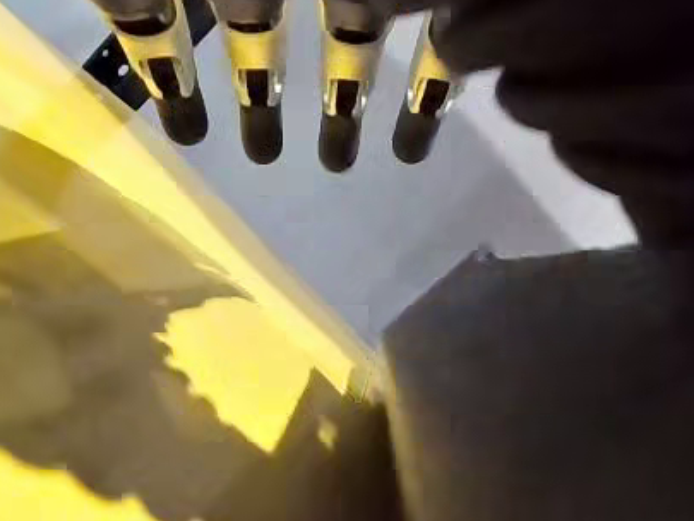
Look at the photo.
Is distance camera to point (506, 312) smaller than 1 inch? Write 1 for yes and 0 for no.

0

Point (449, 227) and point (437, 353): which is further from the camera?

point (449, 227)

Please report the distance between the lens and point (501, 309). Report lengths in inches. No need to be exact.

3 inches

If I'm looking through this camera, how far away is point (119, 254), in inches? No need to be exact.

4 inches

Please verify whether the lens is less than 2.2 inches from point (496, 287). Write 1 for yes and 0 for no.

0

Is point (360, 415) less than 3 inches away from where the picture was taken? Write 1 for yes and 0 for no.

0

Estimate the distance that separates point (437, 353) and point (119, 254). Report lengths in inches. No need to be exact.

2 inches

